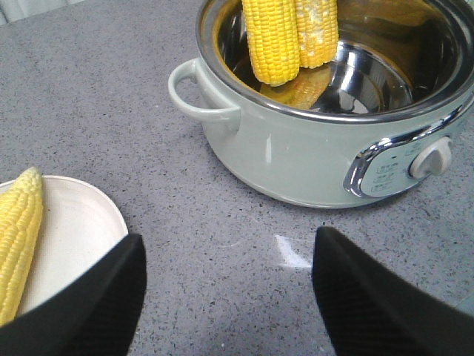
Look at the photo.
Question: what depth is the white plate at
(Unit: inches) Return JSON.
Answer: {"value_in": 13.6}

